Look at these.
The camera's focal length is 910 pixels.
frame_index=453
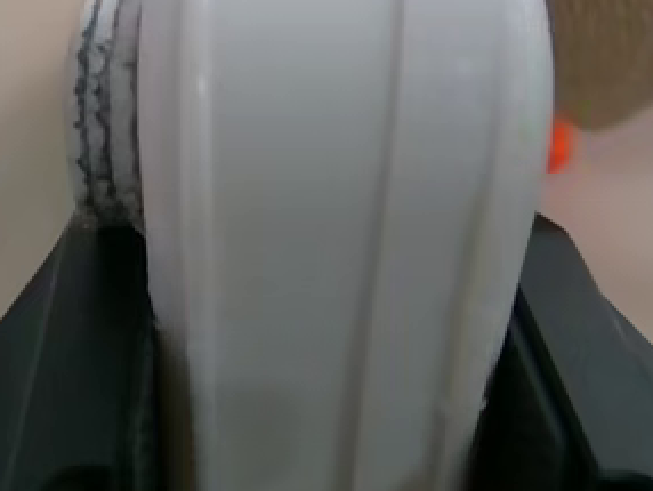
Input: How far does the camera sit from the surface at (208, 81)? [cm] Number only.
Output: 5.5
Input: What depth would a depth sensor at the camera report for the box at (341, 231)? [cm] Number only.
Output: 5.8
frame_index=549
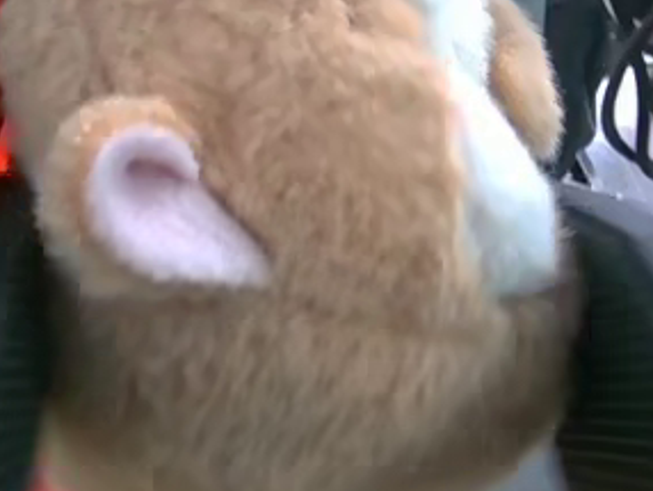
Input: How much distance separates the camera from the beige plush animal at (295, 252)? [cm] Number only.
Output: 7.1
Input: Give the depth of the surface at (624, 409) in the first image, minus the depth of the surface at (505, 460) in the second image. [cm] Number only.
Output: -2.4
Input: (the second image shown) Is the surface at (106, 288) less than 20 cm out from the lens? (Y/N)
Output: Y
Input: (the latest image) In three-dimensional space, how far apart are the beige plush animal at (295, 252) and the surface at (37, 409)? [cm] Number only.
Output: 2.6
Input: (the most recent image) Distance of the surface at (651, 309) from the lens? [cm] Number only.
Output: 7.6
